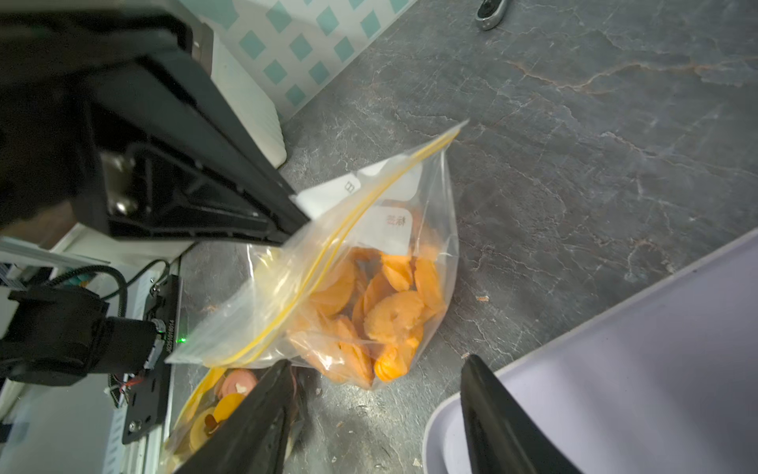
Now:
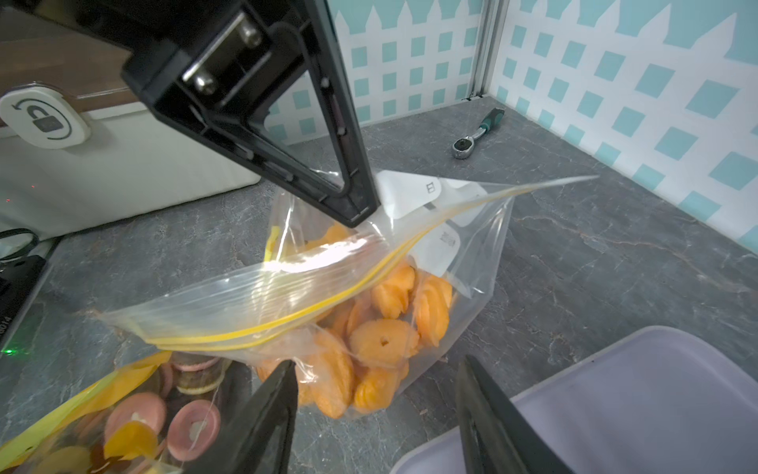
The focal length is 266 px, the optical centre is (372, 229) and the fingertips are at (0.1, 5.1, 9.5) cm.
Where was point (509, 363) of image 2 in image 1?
[567, 290]
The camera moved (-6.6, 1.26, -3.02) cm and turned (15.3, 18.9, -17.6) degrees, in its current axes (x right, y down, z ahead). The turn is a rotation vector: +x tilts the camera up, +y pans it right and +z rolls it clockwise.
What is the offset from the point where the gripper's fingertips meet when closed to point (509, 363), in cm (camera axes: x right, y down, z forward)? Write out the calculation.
Match in image 1: (567, 290)
Lens distortion: small
Without the rotation = (567, 290) rotated by (-15.3, -18.9, 17.6) degrees = (435, 398)
Shift in x = 435 - 509 = -74 px
Pixels from centre = 435 - 372 = 63 px
Depth = (focal length × move right - pixels from centre × move ahead) / shift = (266 × (-6.6) - 63 × (-3.02)) / (-74) = (-1755.6 - (-190.26)) / (-74) = -1565.34 / (-74) = 21.2 cm
Right of the camera ≈ 11.0 cm
Down from the camera ≈ 10.0 cm
Offset = (right, down, depth) - fingertips = (11.0, 10.0, 21.2) - (0.1, 5.1, 9.5) = (10.9, 4.9, 11.7) cm
If I closed now, would that point be between the fingertips? no
